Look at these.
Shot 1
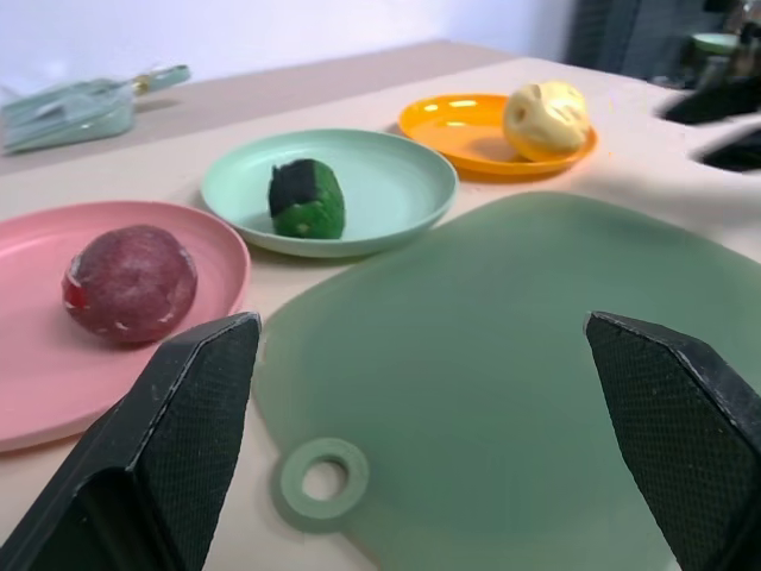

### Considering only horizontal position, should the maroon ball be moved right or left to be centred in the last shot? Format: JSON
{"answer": "right"}

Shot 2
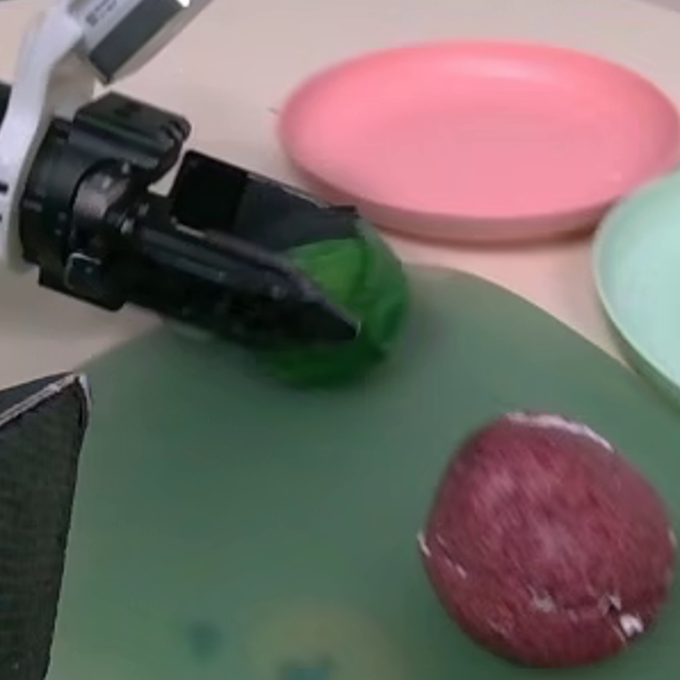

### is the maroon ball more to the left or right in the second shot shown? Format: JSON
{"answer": "right"}

